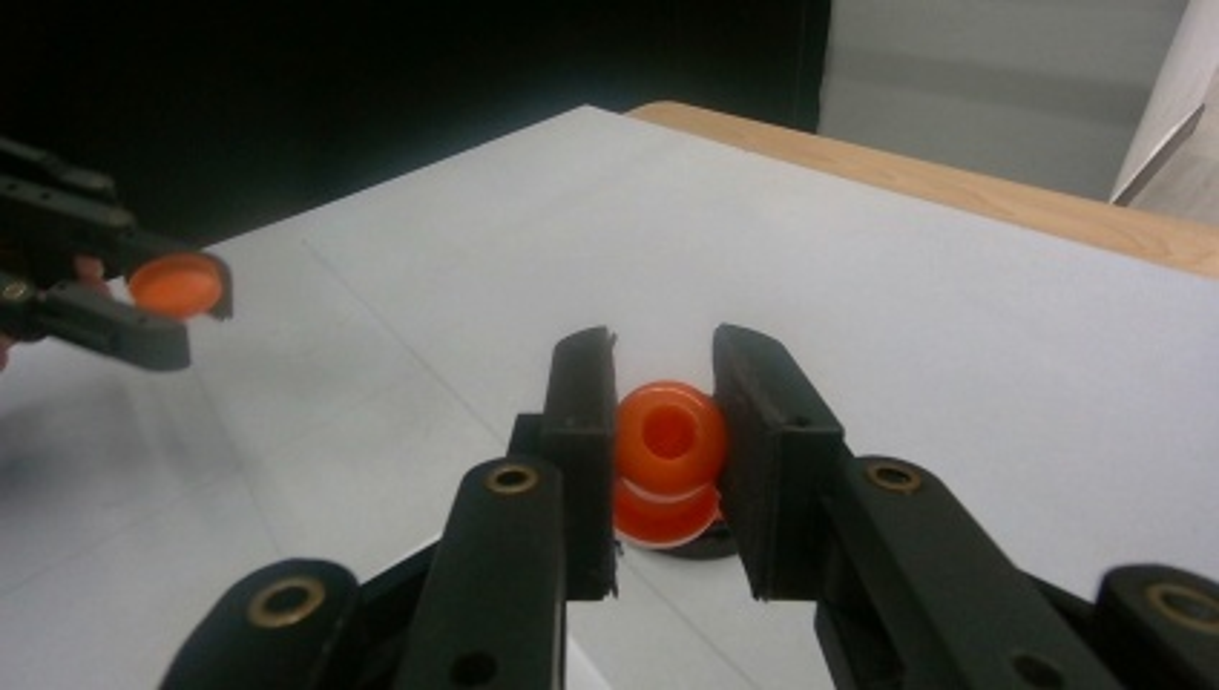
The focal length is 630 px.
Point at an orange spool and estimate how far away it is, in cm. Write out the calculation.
Pixel: (671, 449)
Edges: (671, 383), (671, 544)
Apparent span = 544 - 383 = 161 px
Actual span ~ 2.4 cm
Distance = focal length * actual span / apparent span = 630 * 2.4 / 161 = 9.4 cm
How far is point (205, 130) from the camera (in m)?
0.473
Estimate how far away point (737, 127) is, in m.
0.559
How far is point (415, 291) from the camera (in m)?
0.366
